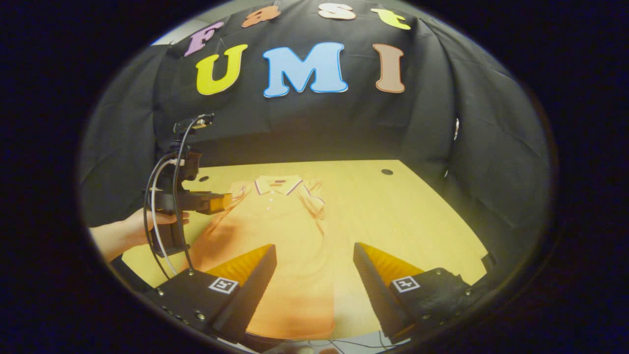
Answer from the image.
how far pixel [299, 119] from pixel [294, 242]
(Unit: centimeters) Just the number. 52
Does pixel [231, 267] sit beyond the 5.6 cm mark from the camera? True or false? true
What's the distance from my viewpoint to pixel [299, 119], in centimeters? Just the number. 60
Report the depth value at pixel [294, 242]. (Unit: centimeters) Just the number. 32
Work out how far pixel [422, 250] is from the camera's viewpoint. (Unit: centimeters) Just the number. 26
